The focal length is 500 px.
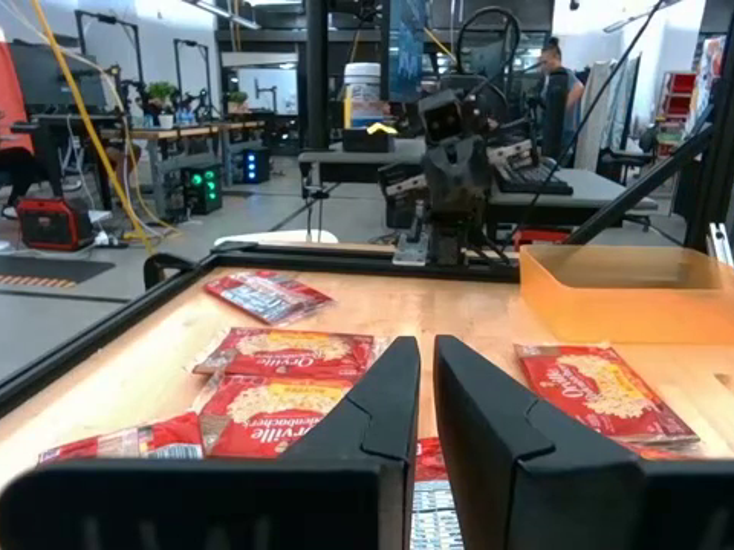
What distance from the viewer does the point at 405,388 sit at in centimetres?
7.9

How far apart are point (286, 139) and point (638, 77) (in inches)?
141.12

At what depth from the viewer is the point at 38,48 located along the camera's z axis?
3.941 metres

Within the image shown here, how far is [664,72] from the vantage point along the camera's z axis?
4.532m

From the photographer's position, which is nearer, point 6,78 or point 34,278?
point 34,278

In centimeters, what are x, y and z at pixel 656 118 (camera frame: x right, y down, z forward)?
(272.3, -147.2, 455.6)

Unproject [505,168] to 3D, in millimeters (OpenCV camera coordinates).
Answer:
(161, -123, 573)

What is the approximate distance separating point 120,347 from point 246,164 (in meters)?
5.111

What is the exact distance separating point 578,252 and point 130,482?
751 millimetres

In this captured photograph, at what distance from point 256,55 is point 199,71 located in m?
0.615

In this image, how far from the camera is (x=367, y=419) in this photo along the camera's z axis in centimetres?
6.8

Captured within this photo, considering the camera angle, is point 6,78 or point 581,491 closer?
point 581,491

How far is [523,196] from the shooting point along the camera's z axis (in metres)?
0.998

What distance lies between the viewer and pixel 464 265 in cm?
76.5

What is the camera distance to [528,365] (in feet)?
1.599

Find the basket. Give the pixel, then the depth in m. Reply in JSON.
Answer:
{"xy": [649, 294], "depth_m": 0.525}

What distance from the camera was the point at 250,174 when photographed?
17.743ft

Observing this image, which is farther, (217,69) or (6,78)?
(217,69)
